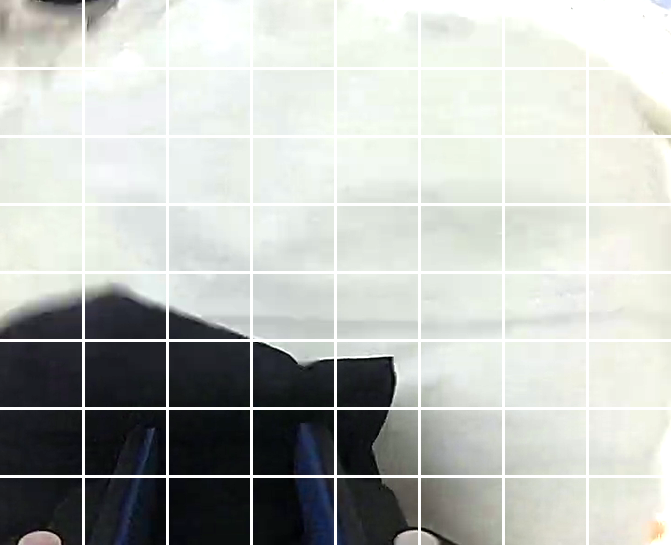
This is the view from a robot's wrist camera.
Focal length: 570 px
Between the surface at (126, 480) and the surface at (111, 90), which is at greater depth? surface at (111, 90)
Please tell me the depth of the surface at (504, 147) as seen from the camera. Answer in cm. 17.7
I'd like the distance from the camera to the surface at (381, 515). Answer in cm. 8.8
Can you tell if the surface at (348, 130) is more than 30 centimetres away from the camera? No.
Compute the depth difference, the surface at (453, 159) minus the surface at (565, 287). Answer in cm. 2.4
